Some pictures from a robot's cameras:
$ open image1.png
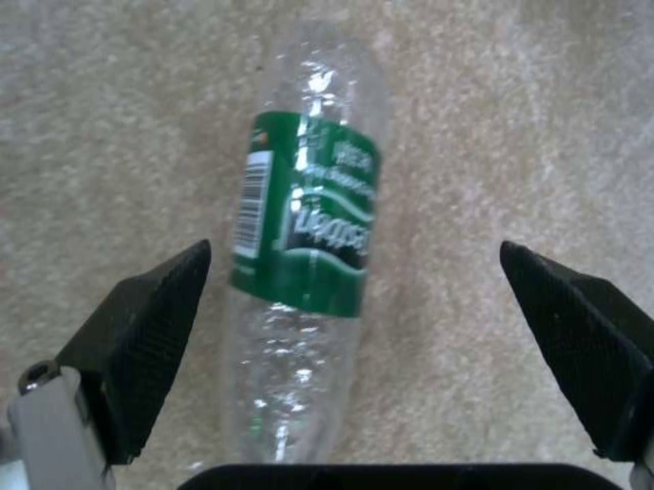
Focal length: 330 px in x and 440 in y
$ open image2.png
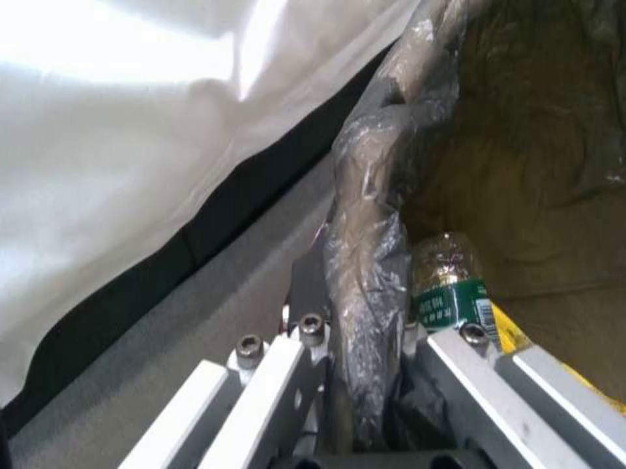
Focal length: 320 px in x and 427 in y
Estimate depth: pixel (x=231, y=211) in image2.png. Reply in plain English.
Maybe 39.1cm.
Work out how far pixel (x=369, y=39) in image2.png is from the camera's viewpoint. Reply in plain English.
35.0cm or so.
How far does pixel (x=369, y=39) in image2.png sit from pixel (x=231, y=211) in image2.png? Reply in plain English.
I'd say 21.5cm.
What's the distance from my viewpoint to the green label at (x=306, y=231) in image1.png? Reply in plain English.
11.9cm, roughly.
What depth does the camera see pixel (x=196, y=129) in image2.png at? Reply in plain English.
About 22.1cm from the camera.
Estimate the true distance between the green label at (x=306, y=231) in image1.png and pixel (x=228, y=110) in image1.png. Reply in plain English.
Looks like 7.0cm.
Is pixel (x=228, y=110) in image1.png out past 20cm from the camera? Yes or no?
no
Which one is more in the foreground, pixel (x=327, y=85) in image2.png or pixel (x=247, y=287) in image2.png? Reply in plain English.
Pixel (x=327, y=85) in image2.png sits closer.
